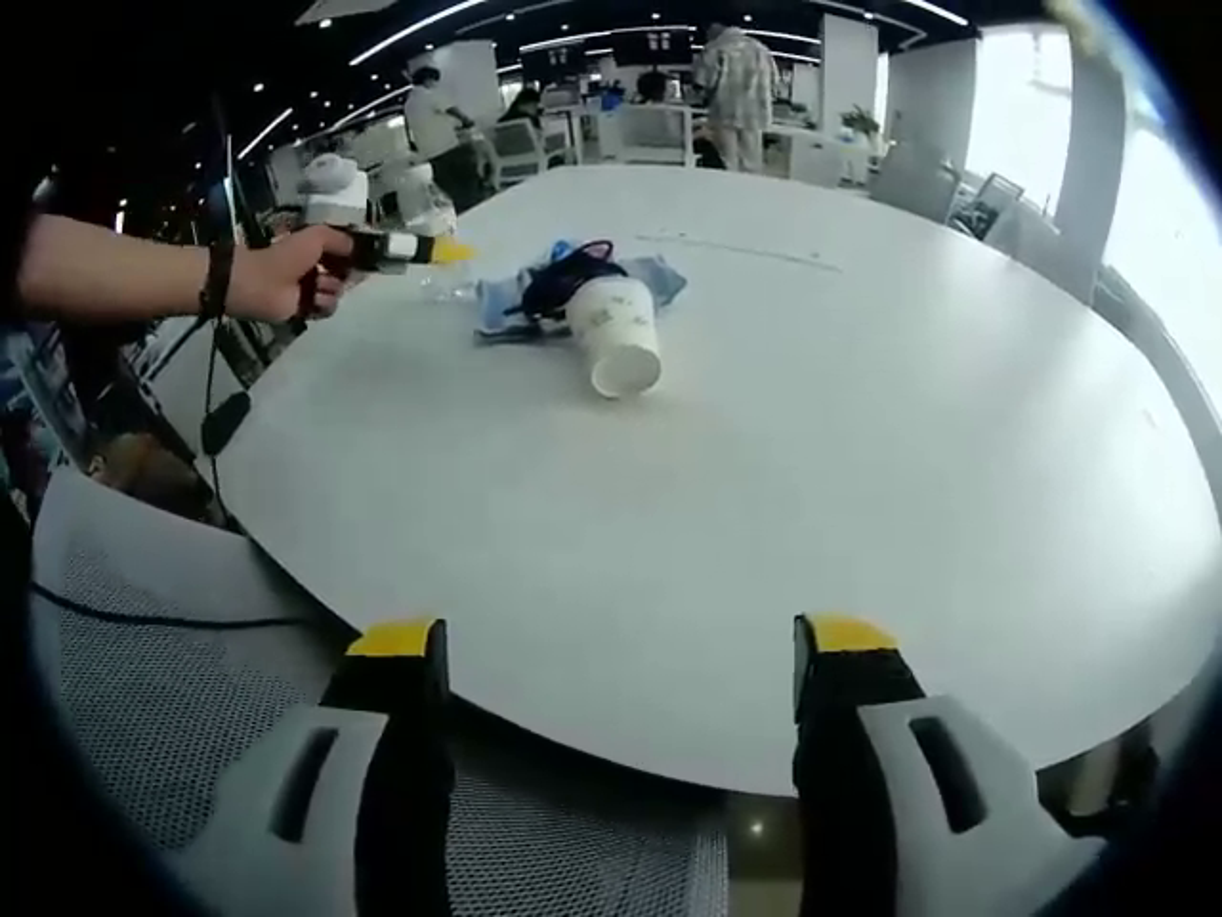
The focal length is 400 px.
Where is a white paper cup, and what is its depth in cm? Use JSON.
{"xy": [613, 325], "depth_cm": 27.7}
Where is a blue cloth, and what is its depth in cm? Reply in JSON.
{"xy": [499, 295], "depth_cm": 40.0}
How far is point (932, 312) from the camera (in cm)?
38.3
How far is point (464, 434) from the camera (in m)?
0.29
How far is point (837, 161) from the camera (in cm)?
195.8
